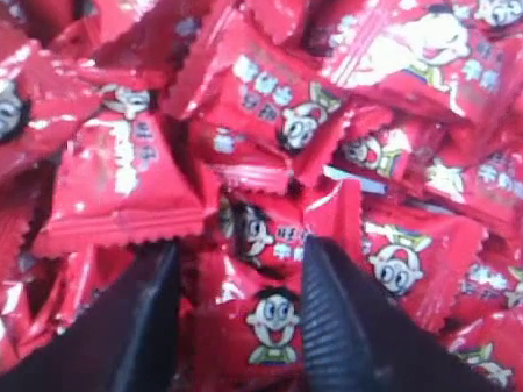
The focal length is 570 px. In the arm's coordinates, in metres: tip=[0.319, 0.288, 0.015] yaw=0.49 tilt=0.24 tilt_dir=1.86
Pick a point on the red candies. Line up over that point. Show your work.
Red candies: at (271, 104)
Spot straight below the gripper: (243, 277)
Offset right in the picture ≈ 0.005 m
Offset up in the picture ≈ 0.036 m
Picture right, in the arm's axes = (cos(yaw), sin(yaw)) = (cos(0.49), sin(0.49)) = (0.882, 0.471)
Picture up, in the arm's axes = (-sin(yaw), cos(yaw)) = (-0.471, 0.882)
Move = offset right × picture right + offset up × picture up = 0.005 × (0.882, 0.471) + 0.036 × (-0.471, 0.882) = (-0.013, 0.034) m
Target = tip + move = (0.319, 0.288) + (-0.013, 0.034) = (0.306, 0.322) m
Distance to move = √((-0.013)² + 0.034²) = 0.036 m
Lined up before moving (within 0.02 m)? 0.036 ≥ 0.02, so no
